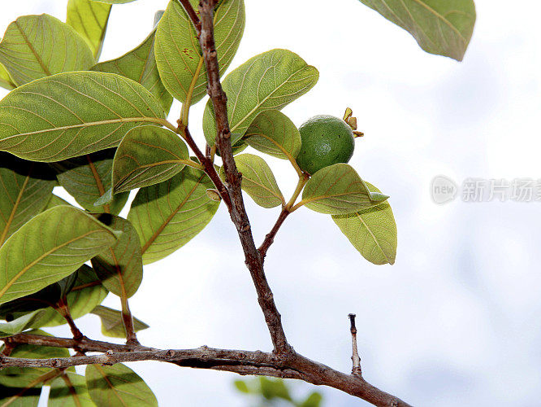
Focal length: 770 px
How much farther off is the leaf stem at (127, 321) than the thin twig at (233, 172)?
Close to 0.086 metres.
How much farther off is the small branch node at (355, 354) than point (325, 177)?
Close to 0.059 metres.
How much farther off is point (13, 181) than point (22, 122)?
Close to 0.082 metres.
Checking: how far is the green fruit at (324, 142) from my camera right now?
Somewhere near 0.362 metres.
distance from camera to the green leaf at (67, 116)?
It's 0.337 metres away.
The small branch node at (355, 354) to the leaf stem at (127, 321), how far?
Straight line: 0.121 metres.
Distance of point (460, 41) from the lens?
0.289 metres.
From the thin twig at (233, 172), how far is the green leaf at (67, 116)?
Around 0.079 metres.
